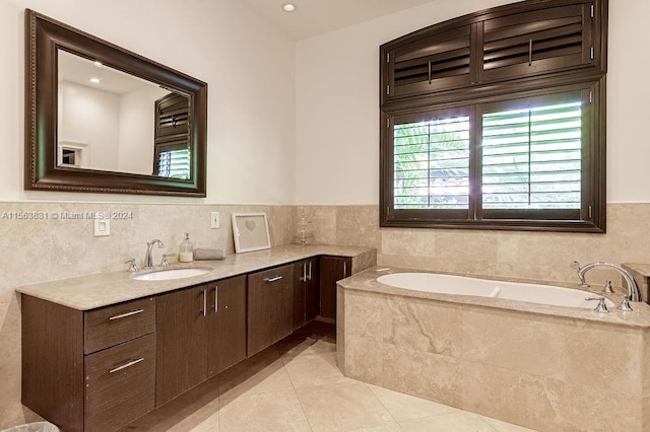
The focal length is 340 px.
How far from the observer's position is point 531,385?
6.16ft

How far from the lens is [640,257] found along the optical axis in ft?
7.62

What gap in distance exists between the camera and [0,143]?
1587 millimetres

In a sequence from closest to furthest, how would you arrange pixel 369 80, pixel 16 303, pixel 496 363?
pixel 16 303 → pixel 496 363 → pixel 369 80

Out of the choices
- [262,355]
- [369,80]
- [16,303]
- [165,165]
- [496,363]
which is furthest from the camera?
[369,80]

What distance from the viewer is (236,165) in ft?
9.64

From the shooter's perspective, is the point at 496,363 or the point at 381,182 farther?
the point at 381,182

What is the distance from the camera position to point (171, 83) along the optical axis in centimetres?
235

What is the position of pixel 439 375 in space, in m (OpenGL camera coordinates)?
(0.71, -0.99, -2.12)

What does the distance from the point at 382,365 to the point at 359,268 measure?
84cm

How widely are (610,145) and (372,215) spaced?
6.05 ft

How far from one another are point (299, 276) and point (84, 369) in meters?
1.53

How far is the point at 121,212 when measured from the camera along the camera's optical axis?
205 centimetres

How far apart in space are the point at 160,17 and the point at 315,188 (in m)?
1.96

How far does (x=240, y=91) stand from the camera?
2977mm

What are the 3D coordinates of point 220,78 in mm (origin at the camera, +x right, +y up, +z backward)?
(-840, 1111, -2771)

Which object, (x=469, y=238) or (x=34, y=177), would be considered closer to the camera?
(x=34, y=177)

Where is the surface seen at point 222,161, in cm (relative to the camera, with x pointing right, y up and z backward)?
(-83, 44, -280)

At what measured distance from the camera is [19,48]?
1639mm

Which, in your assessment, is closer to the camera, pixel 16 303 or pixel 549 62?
pixel 16 303

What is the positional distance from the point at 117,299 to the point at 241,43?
2407 mm

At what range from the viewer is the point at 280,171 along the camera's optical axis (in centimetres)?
350

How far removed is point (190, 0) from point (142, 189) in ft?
4.71
